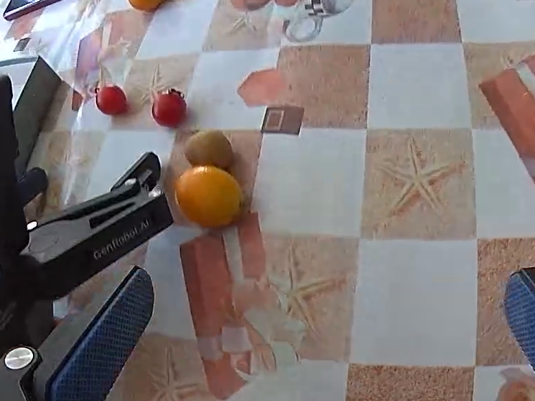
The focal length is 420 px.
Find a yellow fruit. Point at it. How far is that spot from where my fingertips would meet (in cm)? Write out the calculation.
Where the fingertips would meet: at (330, 262), depth ~ 12.9 cm
Yellow fruit: at (209, 196), depth ~ 20.4 cm
Ahead = object depth - fingertip depth = 20.4 - 12.9 = 7.5 cm
Right of the fingertips ~ -5.9 cm
Down from the fingertips ~ -1.1 cm
Straight-line distance = sqrt(ahead**2 + right**2 + down**2) = sqrt(7.5**2 + (-5.9)**2 + (-1.1)**2) = 9.6 cm
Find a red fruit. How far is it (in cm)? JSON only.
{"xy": [167, 109], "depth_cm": 24.8}
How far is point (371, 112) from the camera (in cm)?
24.3
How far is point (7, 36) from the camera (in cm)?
37.8
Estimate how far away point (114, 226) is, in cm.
17.3
